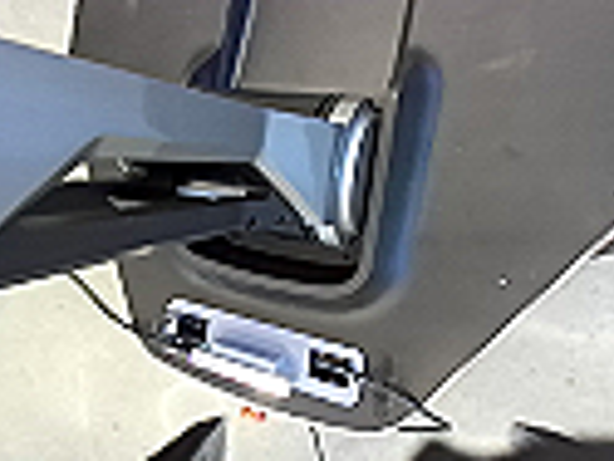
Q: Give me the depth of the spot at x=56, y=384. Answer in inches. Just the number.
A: 41.8
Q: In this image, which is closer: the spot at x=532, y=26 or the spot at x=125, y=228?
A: spot at x=125, y=228
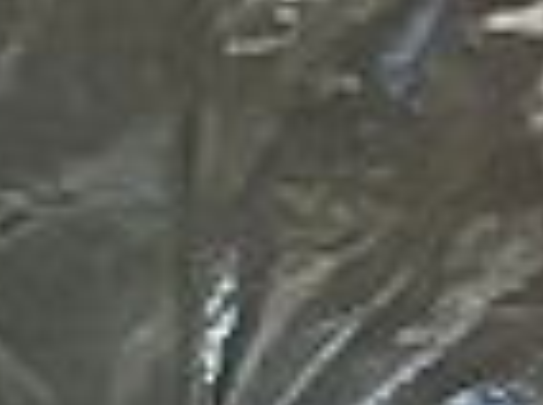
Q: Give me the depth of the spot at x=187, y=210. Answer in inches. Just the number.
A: 4.8
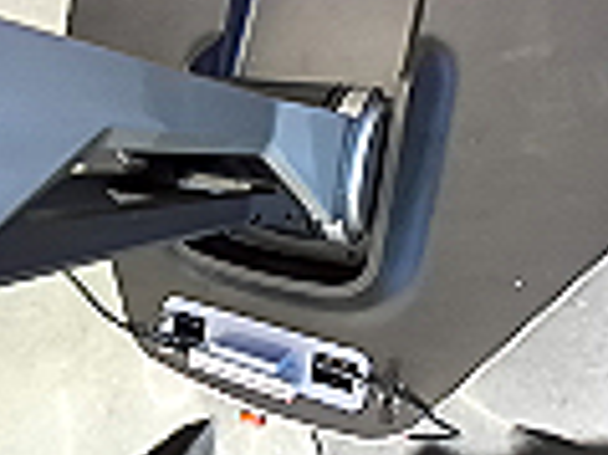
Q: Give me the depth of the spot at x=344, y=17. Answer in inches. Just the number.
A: 17.7
